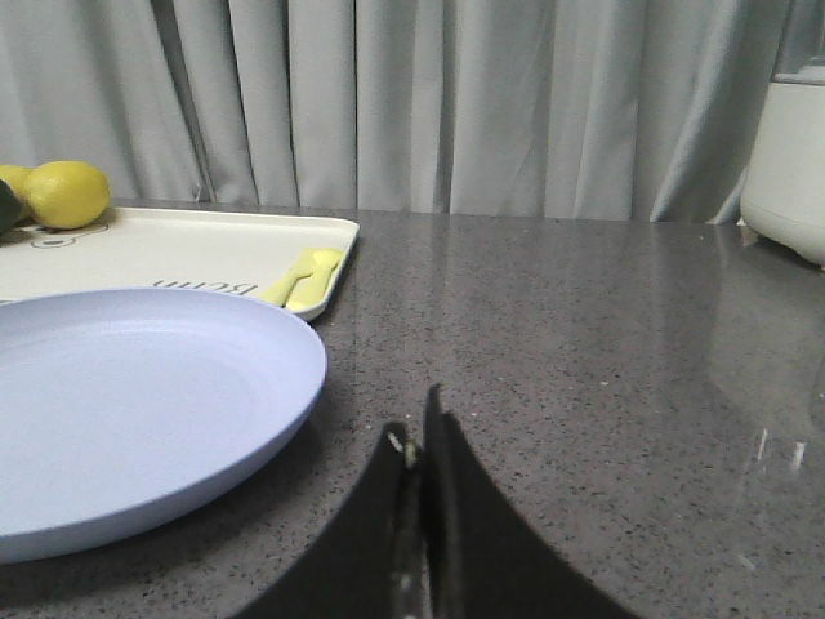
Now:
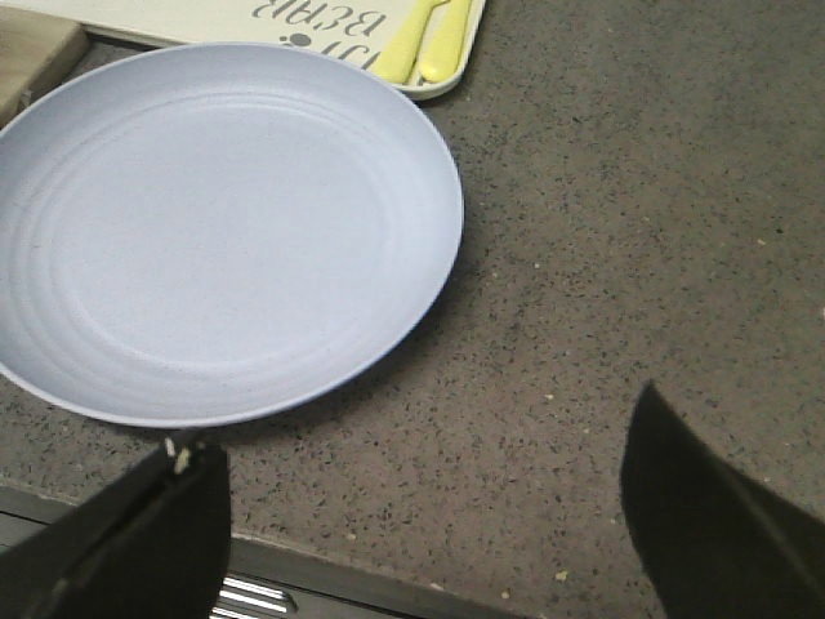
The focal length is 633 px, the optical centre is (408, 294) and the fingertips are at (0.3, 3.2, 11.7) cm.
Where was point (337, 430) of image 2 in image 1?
[196, 569]
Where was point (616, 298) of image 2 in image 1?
[486, 431]
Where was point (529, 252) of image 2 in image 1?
[399, 408]
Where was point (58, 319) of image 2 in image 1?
out of view
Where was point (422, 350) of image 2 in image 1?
[295, 489]
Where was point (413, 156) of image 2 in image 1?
[281, 345]
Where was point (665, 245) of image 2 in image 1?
[522, 393]
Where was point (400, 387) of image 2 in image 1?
[271, 522]
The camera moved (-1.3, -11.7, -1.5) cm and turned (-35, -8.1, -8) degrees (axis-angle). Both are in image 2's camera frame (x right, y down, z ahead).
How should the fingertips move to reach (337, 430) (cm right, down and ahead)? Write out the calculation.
Match in image 1: (196, 569)
Lens distortion: small
Without the rotation = (196, 569) rotated by (35, 8.1, 8) degrees = (296, 140)
Disparity in y = 140 - 430 = -290 px
Pixels from centre = 140 - 294 = -154 px
Depth = (focal length * move down - pixels from centre * move ahead) / disparity = (633 * (-11.7) - (-154) * (-1.5)) / (-290) = (-7406.1 - 231) / (-290) = -7637.1 / (-290) = 26.3 cm
Right of the camera = (x - centre x) * depth / focal length = (337 - 408) * 26.3 / 633 = -2.9 cm
Down from the camera = (y - centre y) * depth / focal length = (430 - 294) * 26.3 / 633 = 5.7 cm
From the fingertips = (right, down, depth) - fingertips = (-2.9, 5.7, 26.3) - (0.3, 3.2, 11.7) = (-3.2, 2.5, 14.6) cm
Between the fingers? no
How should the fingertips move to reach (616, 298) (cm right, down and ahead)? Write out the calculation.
Match in image 1: (486, 431)
Lens distortion: small
Without the rotation = (486, 431) rotated by (35, 8.1, 8) degrees = (596, 45)
Disparity in y = 45 - 298 = -253 px
Pixels from centre = 45 - 294 = -249 px
Depth = (focal length * move down - pixels from centre * move ahead) / disparity = (633 * (-11.7) - (-249) * (-1.5)) / (-253) = (-7406.1 - 373.5) / (-253) = -7779.6 / (-253) = 30.7 cm
Right of the camera = (x - centre x) * depth / focal length = (616 - 408) * 30.7 / 633 = 10.1 cm
Down from the camera = (y - centre y) * depth / focal length = (298 - 294) * 30.7 / 633 = 0.2 cm
From the fingertips = (right, down, depth) - fingertips = (10.1, 0.2, 30.7) - (0.3, 3.2, 11.7) = (9.8, -3.0, 19.0) cm
Between the fingers? no
